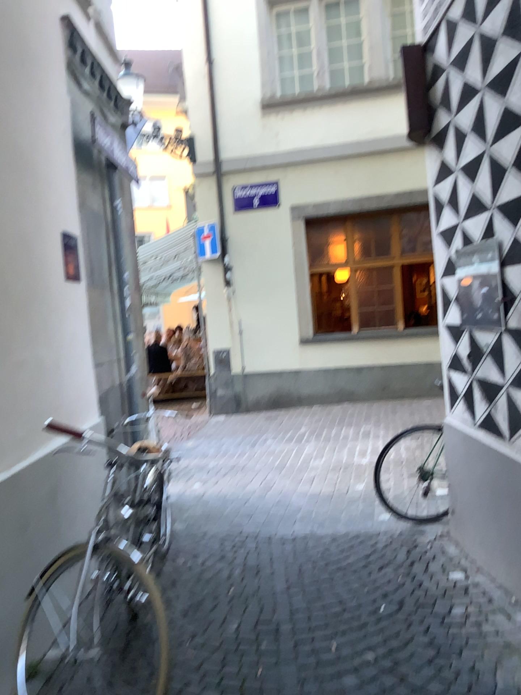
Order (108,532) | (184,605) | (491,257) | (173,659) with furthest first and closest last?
(184,605)
(491,257)
(173,659)
(108,532)

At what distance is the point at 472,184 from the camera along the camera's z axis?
272cm

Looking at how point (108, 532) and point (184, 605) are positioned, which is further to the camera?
point (184, 605)

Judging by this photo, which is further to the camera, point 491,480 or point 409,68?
point 409,68

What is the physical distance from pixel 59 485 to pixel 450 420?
6.83 ft

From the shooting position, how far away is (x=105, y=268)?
4.15 metres

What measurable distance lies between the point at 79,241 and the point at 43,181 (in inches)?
24.2

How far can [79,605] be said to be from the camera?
188cm

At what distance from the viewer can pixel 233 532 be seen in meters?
3.95

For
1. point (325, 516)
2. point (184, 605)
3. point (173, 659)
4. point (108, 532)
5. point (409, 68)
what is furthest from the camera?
point (325, 516)

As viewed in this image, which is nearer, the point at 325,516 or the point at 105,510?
the point at 105,510

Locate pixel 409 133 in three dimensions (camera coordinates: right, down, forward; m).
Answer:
(0.86, -1.18, 3.28)

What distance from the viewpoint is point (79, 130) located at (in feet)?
12.3

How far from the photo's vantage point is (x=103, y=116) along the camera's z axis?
13.9ft

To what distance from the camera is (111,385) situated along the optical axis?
4.05m

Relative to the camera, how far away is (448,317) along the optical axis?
3139 mm

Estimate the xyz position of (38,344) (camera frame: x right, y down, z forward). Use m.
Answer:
(-1.06, 0.02, 2.77)

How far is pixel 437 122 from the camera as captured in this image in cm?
314

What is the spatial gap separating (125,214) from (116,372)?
4.21 feet

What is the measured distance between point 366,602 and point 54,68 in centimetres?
331

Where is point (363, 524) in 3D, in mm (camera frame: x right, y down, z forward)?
(709, 1252, 3926)

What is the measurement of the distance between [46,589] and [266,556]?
1.42 m

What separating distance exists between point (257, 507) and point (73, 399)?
1875 millimetres
